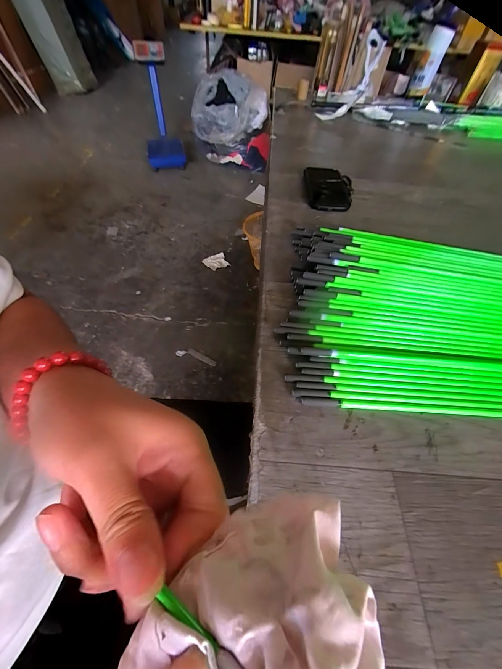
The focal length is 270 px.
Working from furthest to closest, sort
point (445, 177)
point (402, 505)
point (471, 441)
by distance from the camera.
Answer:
point (445, 177)
point (471, 441)
point (402, 505)

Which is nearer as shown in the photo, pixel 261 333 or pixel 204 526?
pixel 204 526

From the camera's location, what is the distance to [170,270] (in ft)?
5.172

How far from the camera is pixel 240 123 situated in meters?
2.049

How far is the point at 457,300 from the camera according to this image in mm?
374

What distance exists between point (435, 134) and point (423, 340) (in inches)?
36.46

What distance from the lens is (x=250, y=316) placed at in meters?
1.405

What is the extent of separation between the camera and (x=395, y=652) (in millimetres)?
191

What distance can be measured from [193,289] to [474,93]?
139.2cm

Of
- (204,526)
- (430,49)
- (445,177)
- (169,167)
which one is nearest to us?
(204,526)

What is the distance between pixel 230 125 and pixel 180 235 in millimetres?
1023

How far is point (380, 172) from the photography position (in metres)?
0.741

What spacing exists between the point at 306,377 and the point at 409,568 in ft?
0.583

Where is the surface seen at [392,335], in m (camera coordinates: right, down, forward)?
(0.178, 0.001, 0.347)

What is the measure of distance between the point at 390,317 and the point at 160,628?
36.1cm

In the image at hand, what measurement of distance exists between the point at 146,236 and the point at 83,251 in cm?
37.7

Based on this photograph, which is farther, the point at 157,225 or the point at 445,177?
the point at 157,225

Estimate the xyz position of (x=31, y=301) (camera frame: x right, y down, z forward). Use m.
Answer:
(-0.214, -0.032, 0.268)

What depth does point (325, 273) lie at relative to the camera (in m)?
0.376

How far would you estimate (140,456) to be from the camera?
0.130m

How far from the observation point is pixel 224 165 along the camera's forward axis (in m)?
2.278

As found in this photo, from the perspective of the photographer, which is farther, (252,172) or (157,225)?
(252,172)

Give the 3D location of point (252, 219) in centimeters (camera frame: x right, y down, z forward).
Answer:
(0.7, -63.8, 151.9)
